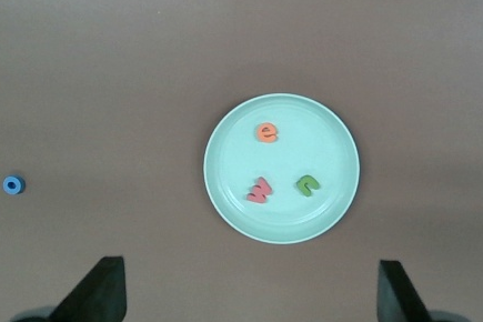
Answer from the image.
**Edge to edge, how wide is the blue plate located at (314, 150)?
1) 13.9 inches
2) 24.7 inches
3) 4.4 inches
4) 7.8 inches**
4)

